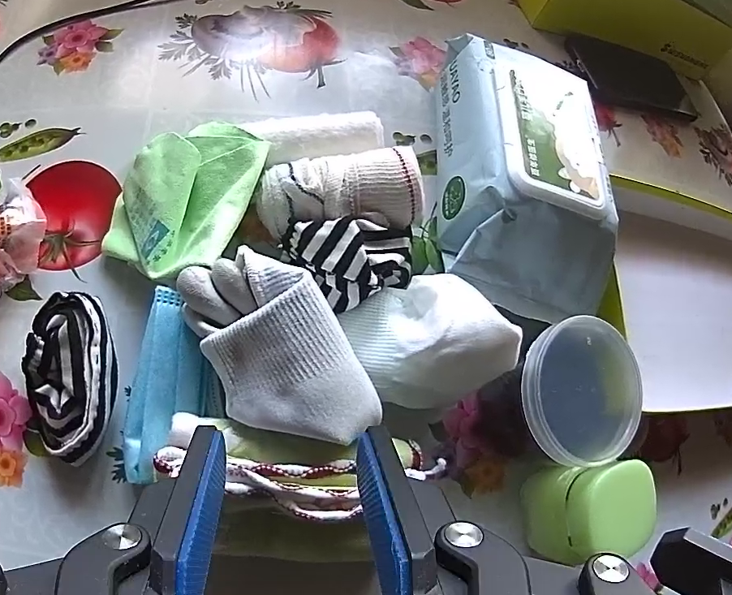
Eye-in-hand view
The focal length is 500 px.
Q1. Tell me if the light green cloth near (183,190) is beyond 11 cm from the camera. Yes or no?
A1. Yes

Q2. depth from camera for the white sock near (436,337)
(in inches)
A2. Roughly 8.2 in from the viewpoint.

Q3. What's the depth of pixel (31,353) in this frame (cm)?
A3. About 18.8 cm.

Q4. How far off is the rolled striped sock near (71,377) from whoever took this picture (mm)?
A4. It's about 186 mm away.

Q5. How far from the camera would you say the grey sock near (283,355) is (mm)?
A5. The depth is 182 mm.

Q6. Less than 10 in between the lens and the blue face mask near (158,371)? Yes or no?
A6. Yes

